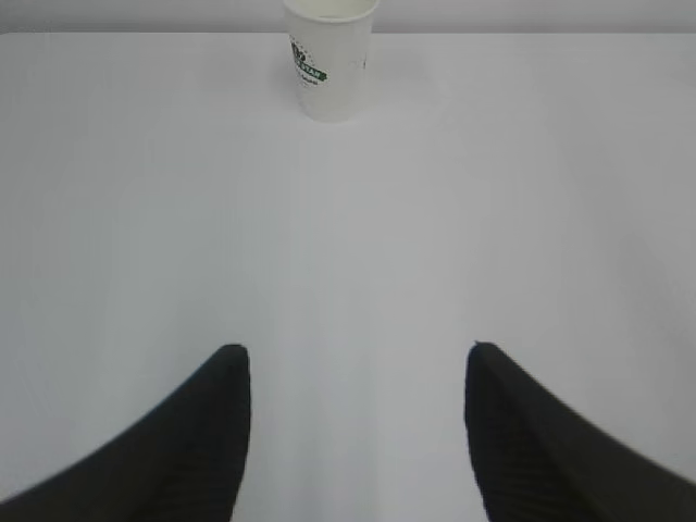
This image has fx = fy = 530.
Estimate the camera's range to the cup at pixel (330, 56). Measure in mm.
=> 471 mm or so.
Which is nearer to us in this shot, the point at (16, 84) or the point at (649, 491)?
=> Closer: the point at (649, 491)
How far is the point at (83, 455) from where the picture was taken in mm?
=> Estimated at 339 mm.
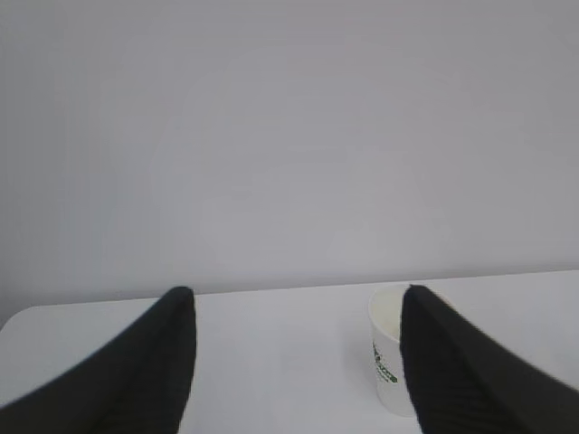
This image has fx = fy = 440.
Estimate the camera's range to the paper cup at pixel (390, 362). Measure in mm.
=> 418 mm or so.
How far is the point at (23, 381) from where the picture was taken in mm?
=> Estimated at 518 mm.
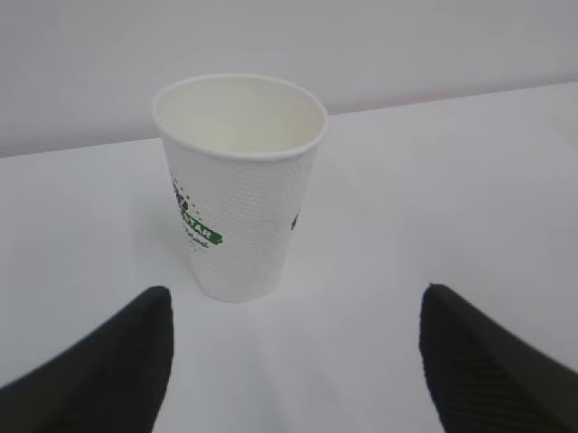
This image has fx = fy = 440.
Estimate the camera's range to the cup at pixel (236, 189). Measure in mm.
=> 203 mm or so.
How far is the point at (256, 150) from where the picture was taken in mm?
=> Estimated at 276 mm.
